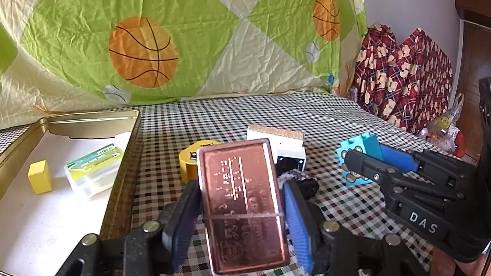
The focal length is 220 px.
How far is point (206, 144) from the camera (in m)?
0.264
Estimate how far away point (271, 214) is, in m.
0.104
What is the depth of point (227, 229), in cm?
10.1
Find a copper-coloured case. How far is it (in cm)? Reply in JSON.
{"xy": [244, 211], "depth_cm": 10.4}
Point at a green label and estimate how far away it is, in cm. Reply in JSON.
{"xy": [95, 160], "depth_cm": 20.0}
